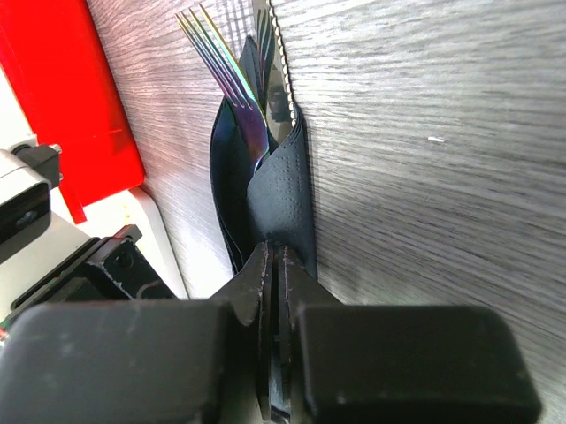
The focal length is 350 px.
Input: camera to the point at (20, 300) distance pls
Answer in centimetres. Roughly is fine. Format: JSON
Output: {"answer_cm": 15}
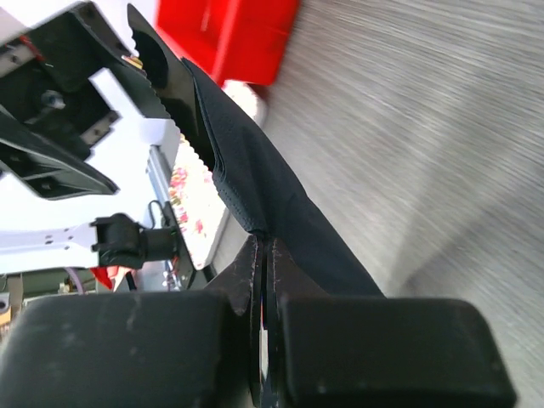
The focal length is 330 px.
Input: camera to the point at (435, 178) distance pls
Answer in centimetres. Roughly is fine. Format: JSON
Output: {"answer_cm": 22}
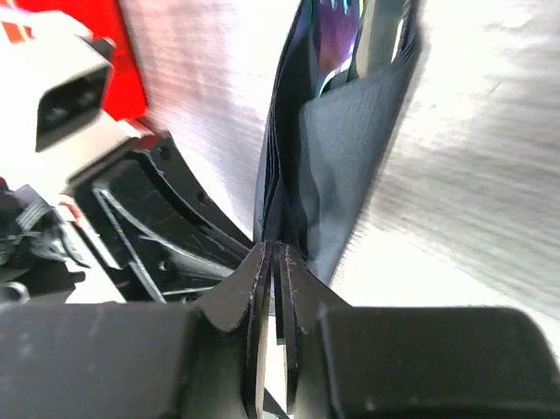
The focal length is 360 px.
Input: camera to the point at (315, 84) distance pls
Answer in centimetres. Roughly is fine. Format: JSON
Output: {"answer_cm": 14}
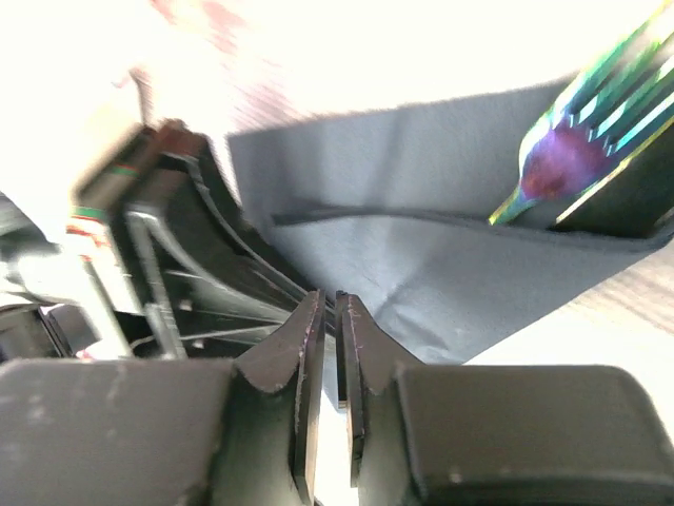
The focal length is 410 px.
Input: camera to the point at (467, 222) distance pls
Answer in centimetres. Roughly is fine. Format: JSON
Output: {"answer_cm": 15}
